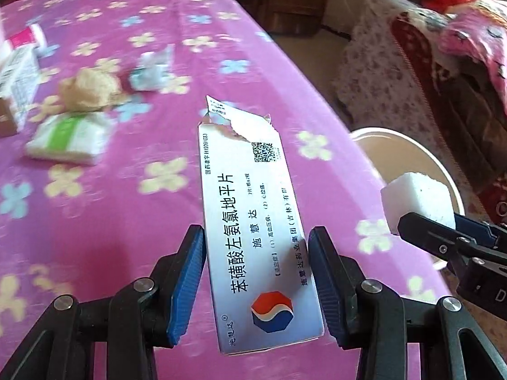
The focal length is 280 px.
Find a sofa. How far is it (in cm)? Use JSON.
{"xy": [381, 64], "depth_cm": 78.3}
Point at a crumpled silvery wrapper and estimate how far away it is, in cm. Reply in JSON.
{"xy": [152, 73], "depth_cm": 25.5}
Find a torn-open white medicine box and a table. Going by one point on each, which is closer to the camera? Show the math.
Torn-open white medicine box: at (249, 215), depth ≈ 12.0 cm
Table: at (34, 256), depth ≈ 14.8 cm
Compare the depths: 12.0 < 14.8
Closer: torn-open white medicine box
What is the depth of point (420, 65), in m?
0.62
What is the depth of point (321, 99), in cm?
32.9
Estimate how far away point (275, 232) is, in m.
0.12
